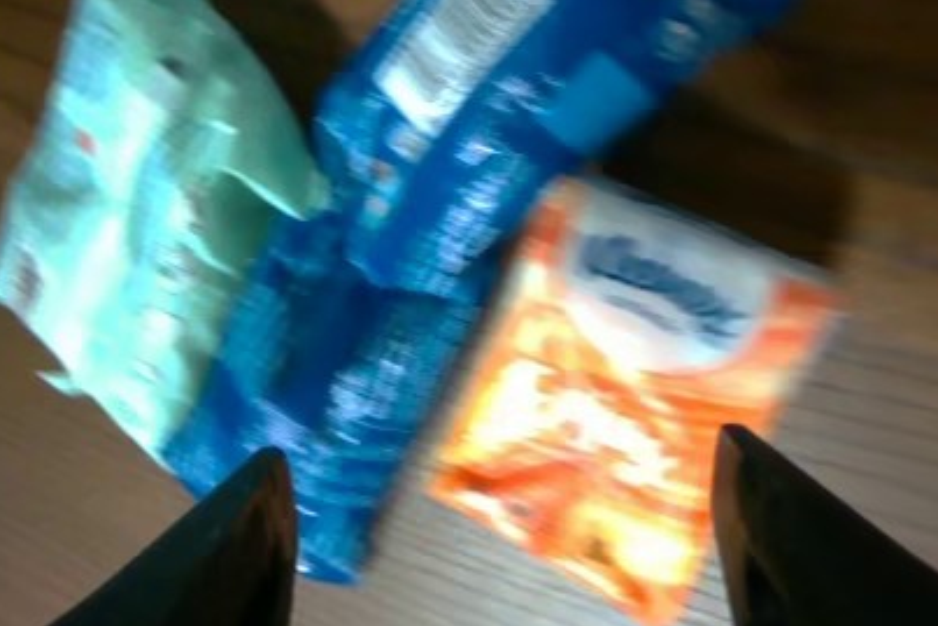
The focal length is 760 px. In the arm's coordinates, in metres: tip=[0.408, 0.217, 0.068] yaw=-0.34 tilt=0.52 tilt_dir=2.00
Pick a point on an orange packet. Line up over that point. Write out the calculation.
Orange packet: at (659, 326)
Going straight down, the gripper lands at: (574, 410)
Gap right in the picture ≈ 0.014 m
Gap up in the picture ≈ 0.017 m
Picture right, in the arm's axes = (cos(yaw), sin(yaw)) = (cos(-0.34), sin(-0.34)) = (0.943, -0.333)
Picture up, in the arm's axes = (-sin(yaw), cos(yaw)) = (0.333, 0.943)
Move = gap right · picture right + gap up · picture up = 0.014 · (0.943, -0.333) + 0.017 · (0.333, 0.943) = (0.019, 0.011) m
New position = tip + move = (0.408, 0.217) + (0.019, 0.011) = (0.427, 0.228) m
Distance to move = √(0.019² + 0.011²) = 0.022 m
Already lined up (within 0.02 m)? 0.022 ≥ 0.02, so no
